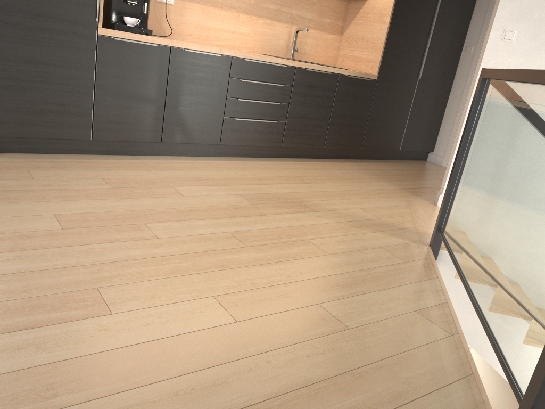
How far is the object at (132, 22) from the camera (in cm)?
319.4
